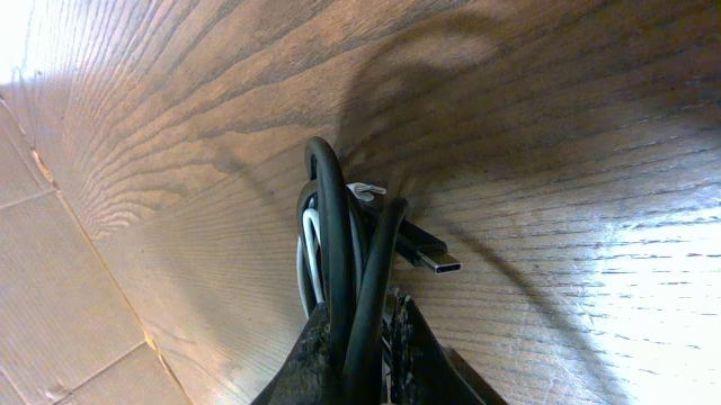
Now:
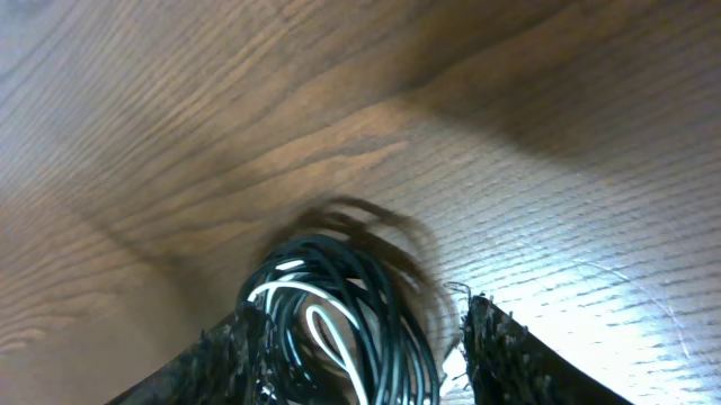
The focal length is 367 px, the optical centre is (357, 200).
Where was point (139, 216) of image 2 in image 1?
[181, 107]
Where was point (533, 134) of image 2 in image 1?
out of view
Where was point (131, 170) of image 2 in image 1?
[160, 42]
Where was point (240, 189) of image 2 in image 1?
[295, 71]
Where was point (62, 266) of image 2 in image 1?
[131, 157]
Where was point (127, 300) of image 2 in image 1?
[192, 204]
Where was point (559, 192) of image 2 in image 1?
out of view
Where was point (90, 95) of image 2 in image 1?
out of view
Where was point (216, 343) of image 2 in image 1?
on the gripper
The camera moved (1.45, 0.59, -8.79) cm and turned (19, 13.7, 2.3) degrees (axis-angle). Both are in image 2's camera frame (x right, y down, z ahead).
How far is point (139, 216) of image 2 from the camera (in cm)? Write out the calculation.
Same point in image 1: (181, 107)
Lens distortion: small
Corrected for the turn = (181, 107) rotated by (-19, -13.7, -2.3) degrees = (62, 236)
Shift in x = 62 - 139 = -77 px
Pixels from centre = 62 - 357 = -295 px
Depth = (focal length · move right - pixels from centre · move ahead) / shift = (367 · 1.45 - (-295) · (-8.79)) / (-77) = (532.15 - 2593.05) / (-77) = -2060.9 / (-77) = 26.8 cm
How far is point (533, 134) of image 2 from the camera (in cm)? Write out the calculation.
Same point in image 1: out of view, so can't triangulate
Depth ≈ 14.5 cm
